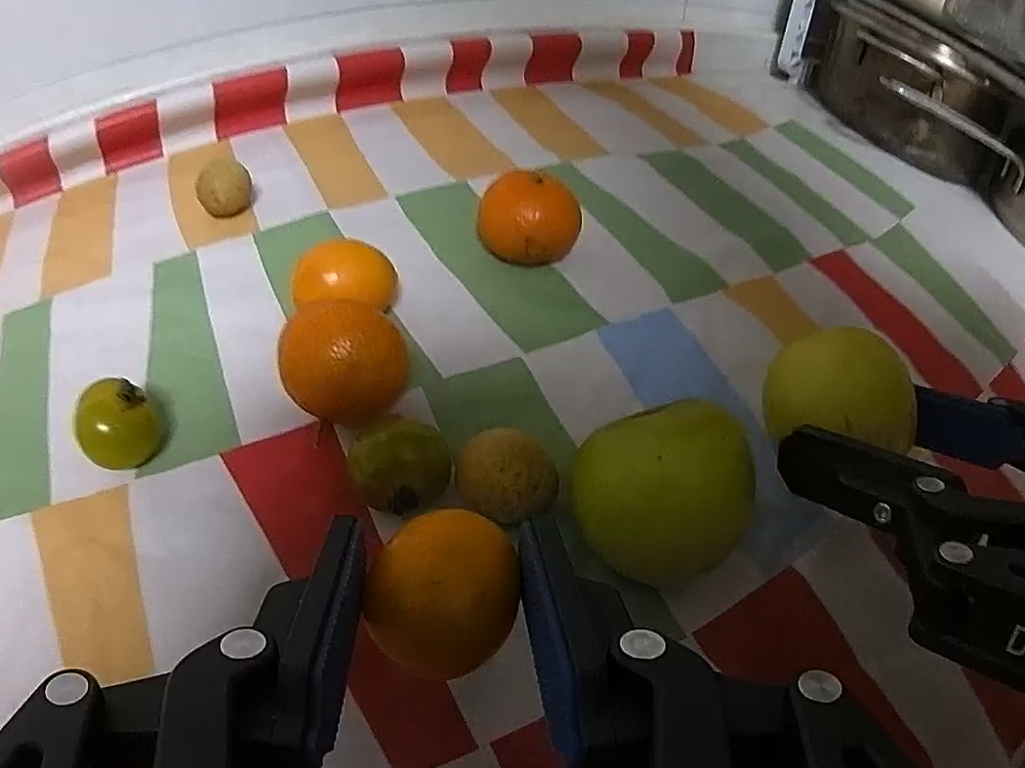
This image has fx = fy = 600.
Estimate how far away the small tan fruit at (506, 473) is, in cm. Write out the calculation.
Physical span ≈ 2.5 cm
Endpoints: (460, 493), (548, 456)
Span in the image = √((548 − 460)² + (493 − 456)²) = 95 px
Distance from the camera = focal length × physical span / span in the image = 600 × 2.5 / 95 = 15.8 cm
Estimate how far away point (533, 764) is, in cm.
12.3
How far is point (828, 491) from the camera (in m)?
0.125
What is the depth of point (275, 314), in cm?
22.3
